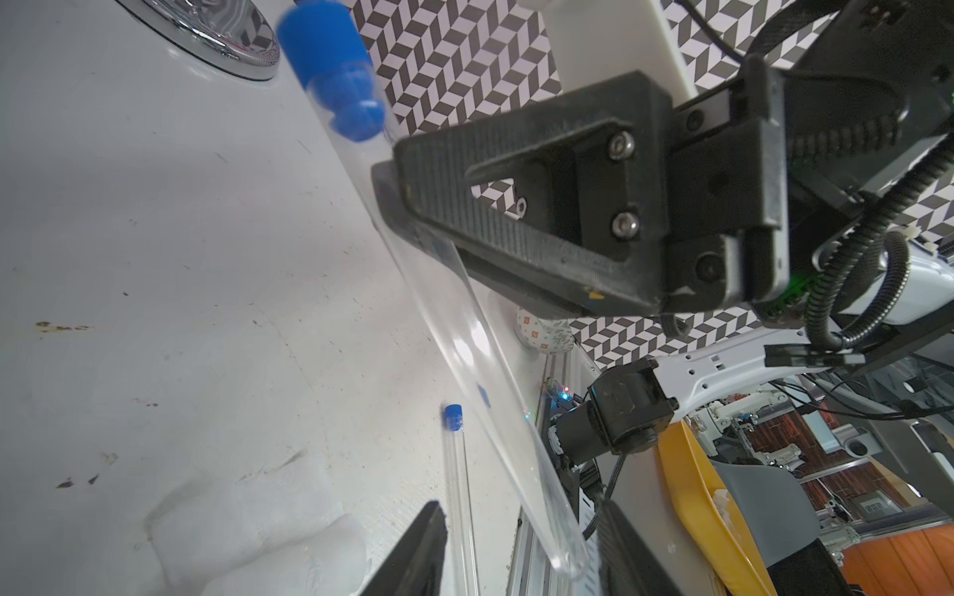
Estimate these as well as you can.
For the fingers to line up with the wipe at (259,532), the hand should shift 13 centimetres left.
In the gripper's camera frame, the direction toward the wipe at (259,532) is down.
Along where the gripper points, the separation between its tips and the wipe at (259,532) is 4 centimetres.
